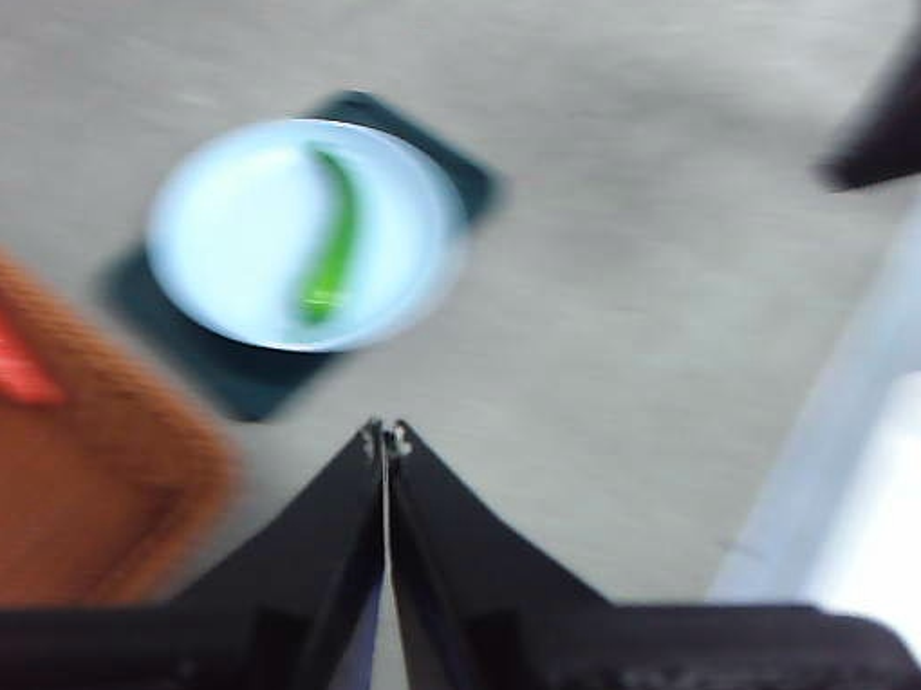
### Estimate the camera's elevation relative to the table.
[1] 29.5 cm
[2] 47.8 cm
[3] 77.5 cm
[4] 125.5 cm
2

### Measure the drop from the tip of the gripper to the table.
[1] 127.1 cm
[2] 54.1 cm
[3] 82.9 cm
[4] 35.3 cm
4

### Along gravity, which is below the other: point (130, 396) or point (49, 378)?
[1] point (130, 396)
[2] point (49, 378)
2

